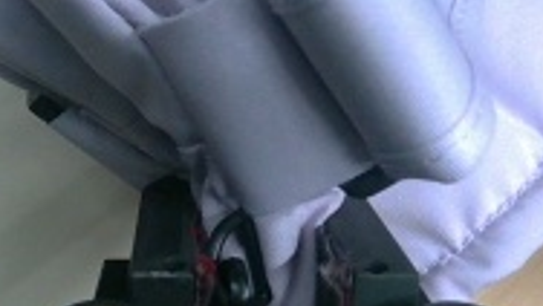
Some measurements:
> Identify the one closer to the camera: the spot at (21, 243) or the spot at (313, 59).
the spot at (313, 59)
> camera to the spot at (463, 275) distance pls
5.0 inches
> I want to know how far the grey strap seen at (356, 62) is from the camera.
2.8 inches
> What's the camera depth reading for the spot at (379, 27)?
2.8 inches
